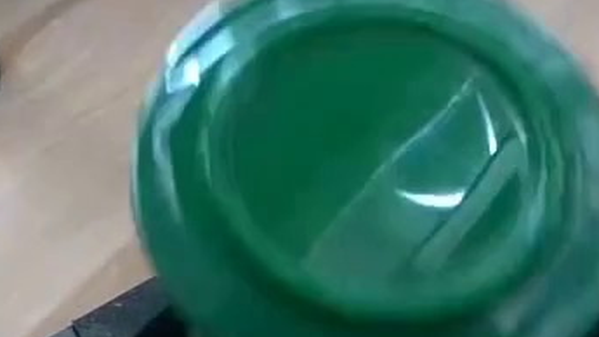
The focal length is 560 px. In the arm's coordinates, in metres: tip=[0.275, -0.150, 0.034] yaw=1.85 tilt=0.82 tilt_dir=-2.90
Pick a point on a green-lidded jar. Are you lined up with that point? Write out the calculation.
Green-lidded jar: at (381, 190)
Where the gripper would land, going straight down: (351, 275)
Error right in the picture: about -0.002 m
Error up in the picture: about -0.003 m
Picture right, in the arm's axes = (cos(yaw), sin(yaw)) = (cos(1.85), sin(1.85)) = (-0.276, 0.961)
Picture up, in the arm's axes = (-sin(yaw), cos(yaw)) = (-0.961, -0.276)
Move = error right * picture right + error up * picture up = -0.002 * (-0.276, 0.961) + (-0.003) * (-0.961, -0.276) = (0.003, -0.001) m
Target = tip + move = (0.275, -0.150) + (0.003, -0.001) = (0.278, -0.151) m
Length of the move = sqrt(0.003^2 + (-0.001)^2) = 0.003 m
Lined up (within 0.02 m)? 0.003 < 0.02, so yes
